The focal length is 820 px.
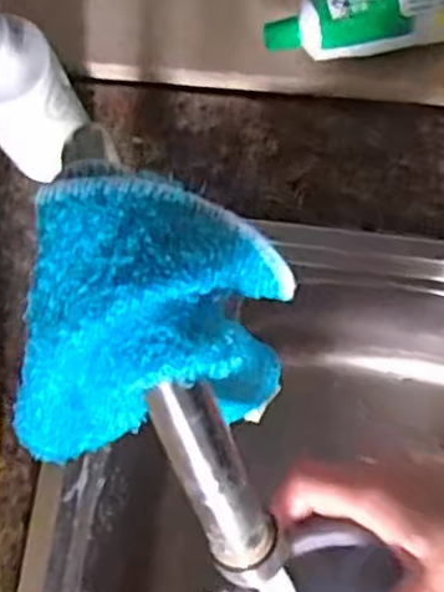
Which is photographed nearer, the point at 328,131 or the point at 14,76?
the point at 14,76

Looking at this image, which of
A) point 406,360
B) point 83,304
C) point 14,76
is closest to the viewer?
point 83,304

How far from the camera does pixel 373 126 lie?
511 millimetres

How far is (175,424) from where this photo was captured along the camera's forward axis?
214 mm

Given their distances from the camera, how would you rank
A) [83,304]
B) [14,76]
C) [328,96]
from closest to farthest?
[83,304]
[14,76]
[328,96]

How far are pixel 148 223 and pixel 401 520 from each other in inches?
7.10

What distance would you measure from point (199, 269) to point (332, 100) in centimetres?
33.4

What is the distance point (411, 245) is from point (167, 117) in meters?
0.173

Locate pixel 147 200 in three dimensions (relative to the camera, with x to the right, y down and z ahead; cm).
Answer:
(-1.9, -2.4, 20.9)

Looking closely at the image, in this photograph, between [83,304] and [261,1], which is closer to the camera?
[83,304]

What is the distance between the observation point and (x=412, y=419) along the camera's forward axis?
2.149ft

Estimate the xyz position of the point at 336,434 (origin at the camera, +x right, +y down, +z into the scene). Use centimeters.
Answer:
(9.4, 11.4, 67.1)

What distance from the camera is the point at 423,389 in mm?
640

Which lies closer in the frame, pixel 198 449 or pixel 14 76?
pixel 198 449

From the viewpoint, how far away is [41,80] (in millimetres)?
412

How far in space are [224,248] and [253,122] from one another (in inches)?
12.06

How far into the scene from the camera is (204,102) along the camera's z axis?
0.518 metres

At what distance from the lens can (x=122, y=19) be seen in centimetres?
52.2

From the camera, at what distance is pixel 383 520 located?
0.328 meters

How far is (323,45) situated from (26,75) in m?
0.173

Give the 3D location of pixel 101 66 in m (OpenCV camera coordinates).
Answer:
(-0.075, -0.143, 0.512)

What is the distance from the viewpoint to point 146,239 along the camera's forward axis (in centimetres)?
20.5

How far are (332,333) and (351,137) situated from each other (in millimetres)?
181
